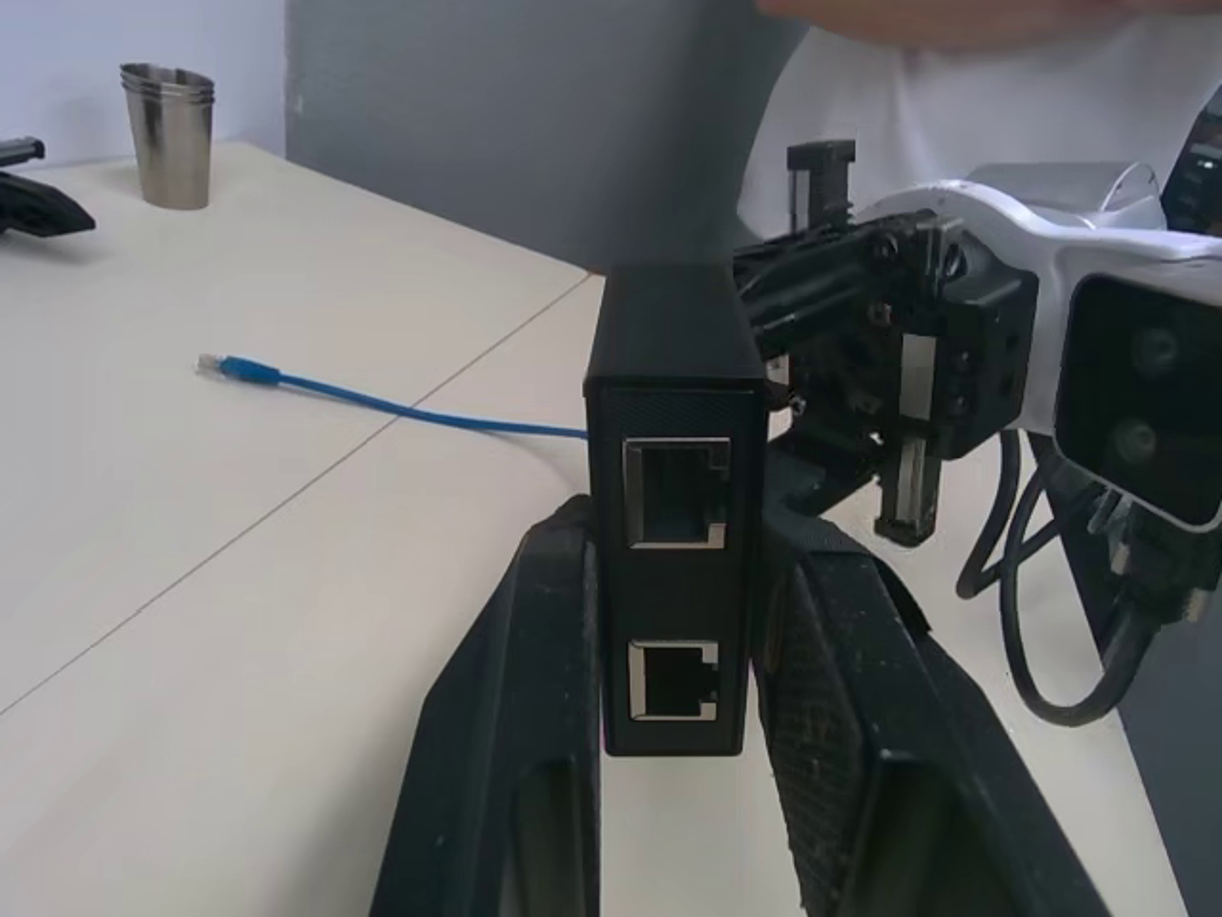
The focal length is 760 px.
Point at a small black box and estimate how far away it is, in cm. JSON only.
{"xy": [676, 383], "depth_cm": 7.9}
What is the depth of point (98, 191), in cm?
54.9
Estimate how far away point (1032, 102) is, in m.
0.610
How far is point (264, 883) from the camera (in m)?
0.208
